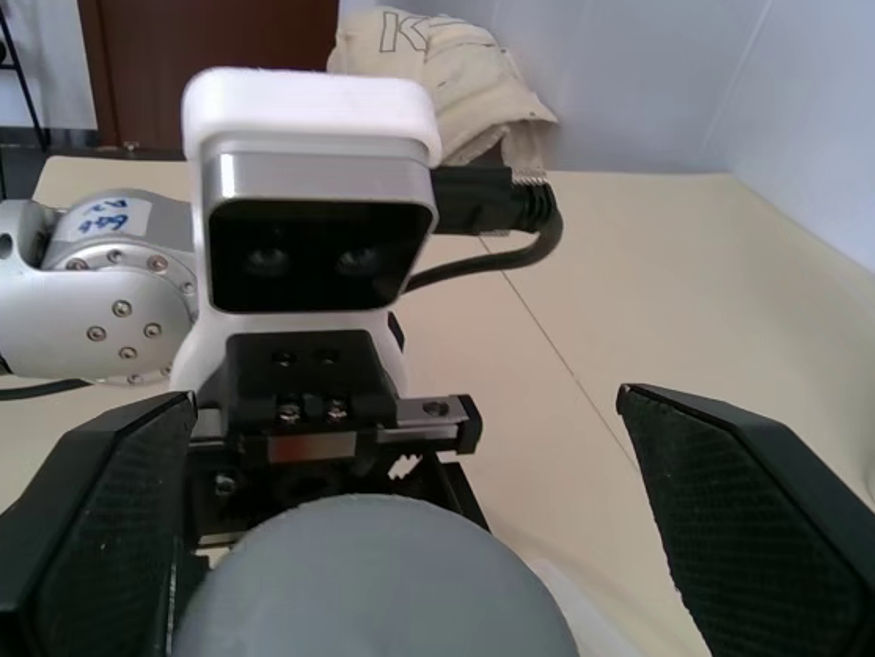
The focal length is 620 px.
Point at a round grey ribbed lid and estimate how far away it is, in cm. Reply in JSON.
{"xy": [363, 613], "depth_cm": 7.1}
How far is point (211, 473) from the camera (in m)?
0.138
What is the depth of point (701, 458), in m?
0.080
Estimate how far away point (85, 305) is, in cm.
18.4
